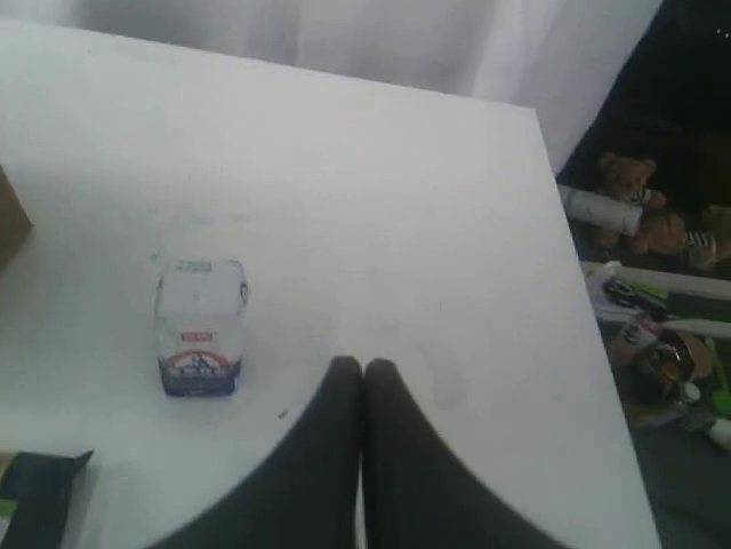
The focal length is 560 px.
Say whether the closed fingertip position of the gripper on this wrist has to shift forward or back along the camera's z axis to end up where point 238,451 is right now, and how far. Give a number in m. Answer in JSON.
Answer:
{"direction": "forward", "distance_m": 0.244}

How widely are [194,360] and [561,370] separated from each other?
28.5 cm

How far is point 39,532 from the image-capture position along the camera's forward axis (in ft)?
0.980

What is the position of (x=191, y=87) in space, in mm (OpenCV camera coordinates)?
(-182, -171, 596)

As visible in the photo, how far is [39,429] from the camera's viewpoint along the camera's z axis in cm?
35.0

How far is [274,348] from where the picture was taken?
417 millimetres

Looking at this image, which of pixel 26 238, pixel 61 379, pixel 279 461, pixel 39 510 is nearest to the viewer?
pixel 279 461

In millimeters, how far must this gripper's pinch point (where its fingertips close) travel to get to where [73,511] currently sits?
288

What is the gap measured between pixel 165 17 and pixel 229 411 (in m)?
0.528

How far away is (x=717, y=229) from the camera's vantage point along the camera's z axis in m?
1.562

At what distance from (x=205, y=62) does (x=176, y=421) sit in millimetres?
417

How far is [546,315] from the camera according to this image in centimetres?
48.8

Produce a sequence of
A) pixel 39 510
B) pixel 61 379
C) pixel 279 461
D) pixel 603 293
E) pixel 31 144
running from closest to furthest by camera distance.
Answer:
pixel 279 461 < pixel 39 510 < pixel 61 379 < pixel 31 144 < pixel 603 293

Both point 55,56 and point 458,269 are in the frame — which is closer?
point 458,269

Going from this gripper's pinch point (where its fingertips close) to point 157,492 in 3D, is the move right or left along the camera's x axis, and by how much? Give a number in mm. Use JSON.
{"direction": "left", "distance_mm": 124}

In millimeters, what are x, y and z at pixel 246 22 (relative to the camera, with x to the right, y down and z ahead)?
(-147, -283, 704)

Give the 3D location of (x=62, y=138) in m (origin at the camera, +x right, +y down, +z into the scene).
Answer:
(-0.273, -0.101, 0.514)

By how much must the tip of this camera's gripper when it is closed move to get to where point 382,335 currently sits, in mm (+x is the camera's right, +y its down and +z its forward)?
(14, 35, 322)

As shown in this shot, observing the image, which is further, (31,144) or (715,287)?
(715,287)

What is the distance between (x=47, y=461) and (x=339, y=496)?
0.322 meters

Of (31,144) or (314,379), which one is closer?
(314,379)

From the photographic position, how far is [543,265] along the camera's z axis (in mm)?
526

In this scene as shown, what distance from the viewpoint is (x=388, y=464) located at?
0.078 metres

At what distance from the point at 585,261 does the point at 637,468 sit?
3.847ft

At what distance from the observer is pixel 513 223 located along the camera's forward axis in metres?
0.555

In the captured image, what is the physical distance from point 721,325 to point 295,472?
1.687m

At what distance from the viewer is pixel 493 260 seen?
519mm
